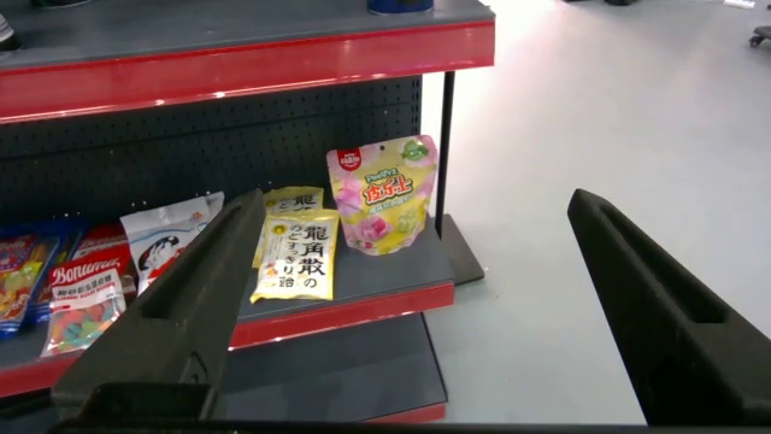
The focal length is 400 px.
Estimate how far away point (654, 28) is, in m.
2.54
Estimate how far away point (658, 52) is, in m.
2.32
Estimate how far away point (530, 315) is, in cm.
119.7
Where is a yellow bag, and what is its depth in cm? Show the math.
Pixel: (295, 276)
Edges: (264, 253), (334, 259)
Span in the image = sqrt((334 - 264)^2 + (259 - 253)^2) = 70 px
Actual span ≈ 11.9 cm
Distance from the camera = focal length * actual span / span in the image = 400 * 11.9 / 70 = 68.0 cm
